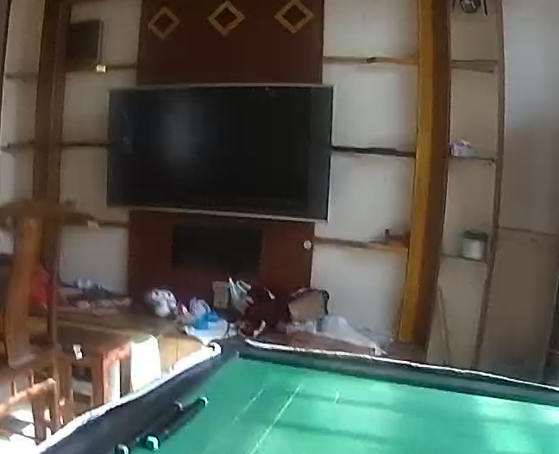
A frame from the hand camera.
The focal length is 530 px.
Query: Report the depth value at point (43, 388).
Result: Approximately 162.2 cm
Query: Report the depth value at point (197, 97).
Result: Approximately 274.5 cm
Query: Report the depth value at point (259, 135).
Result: Approximately 268.4 cm
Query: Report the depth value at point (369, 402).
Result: Approximately 75.2 cm
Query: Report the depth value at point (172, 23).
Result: Approximately 287.9 cm
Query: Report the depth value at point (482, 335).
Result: Approximately 243.4 cm
